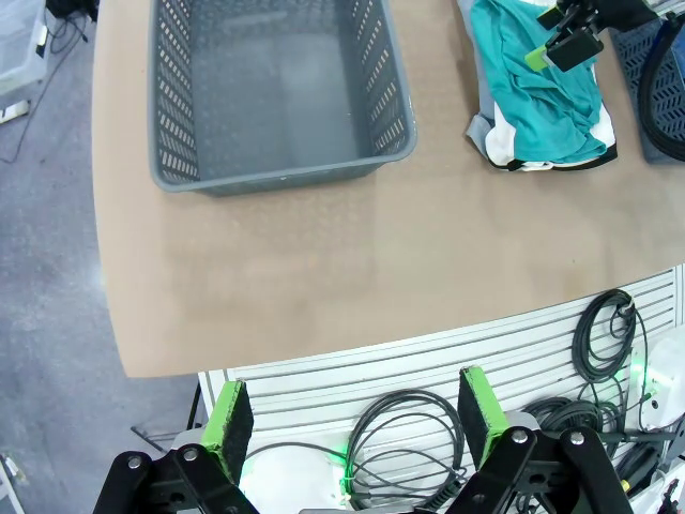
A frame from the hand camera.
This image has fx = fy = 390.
<question>Report the depth value at the spot at x=272, y=195.
1) 11.5 cm
2) 22.0 cm
3) 42.2 cm
4) 6.0 cm</question>
<answer>3</answer>
<question>depth check: the spot at x=402, y=78 vs the spot at x=516, y=358, which is farther
1) the spot at x=516, y=358
2) the spot at x=402, y=78</question>
<answer>1</answer>
<question>How far away from the viewer does the spot at x=128, y=103 sit?
1) 20.8 cm
2) 10.7 cm
3) 40.3 cm</question>
<answer>3</answer>
<question>the depth at the spot at x=88, y=56?
1) 182.2 cm
2) 424.6 cm
3) 119.4 cm
4) 278.1 cm</question>
<answer>3</answer>
<question>How much distance separates the camera from the spot at x=29, y=135?
1) 37.5 cm
2) 80.6 cm
3) 118.0 cm
4) 55.0 cm</question>
<answer>3</answer>
<question>camera to the spot at x=363, y=177 distance pls
1) 114.3 cm
2) 70.2 cm
3) 43.1 cm</question>
<answer>3</answer>
